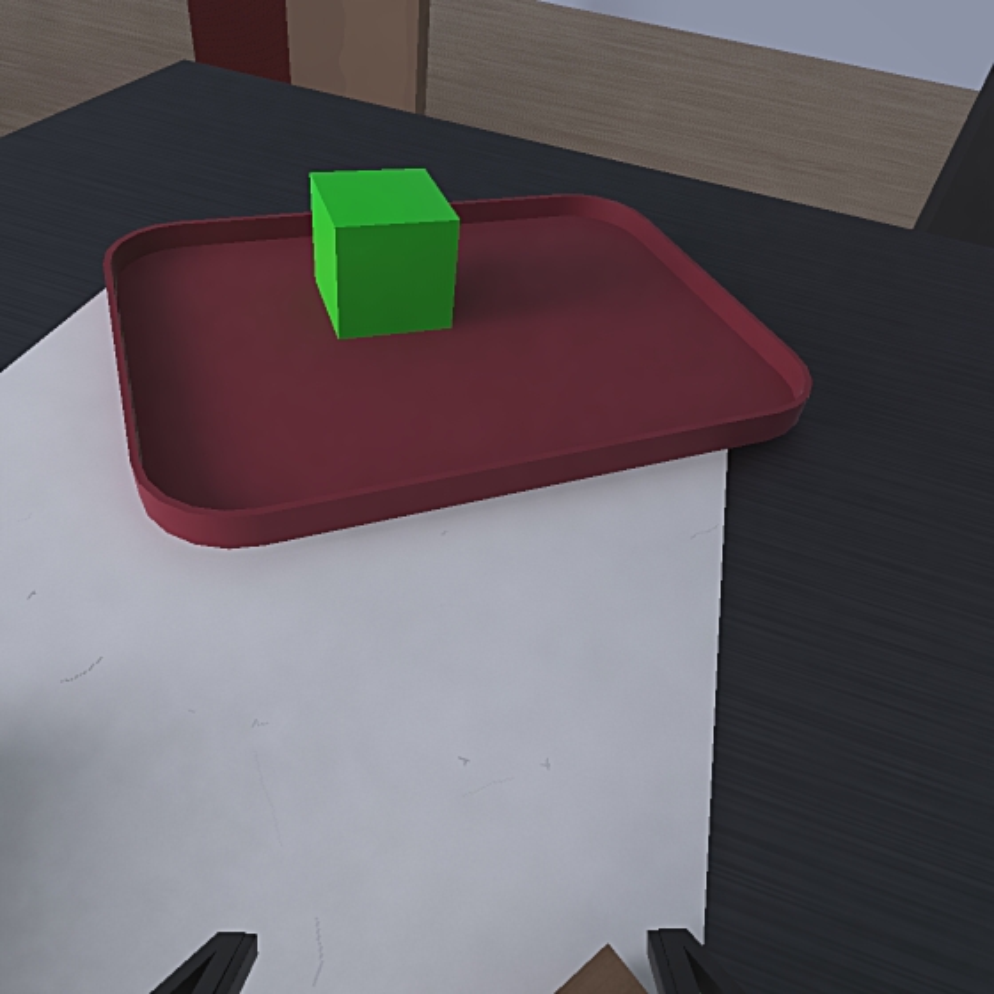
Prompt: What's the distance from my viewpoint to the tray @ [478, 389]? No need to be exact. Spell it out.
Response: Thirty-two centimetres

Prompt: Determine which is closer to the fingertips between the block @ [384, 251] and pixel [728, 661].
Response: Pixel [728, 661]

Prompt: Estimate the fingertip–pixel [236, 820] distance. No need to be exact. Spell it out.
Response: Eight centimetres

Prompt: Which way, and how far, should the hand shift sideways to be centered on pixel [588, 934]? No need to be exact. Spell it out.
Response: Right by three centimetres

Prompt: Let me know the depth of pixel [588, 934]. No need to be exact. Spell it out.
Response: Eighteen centimetres

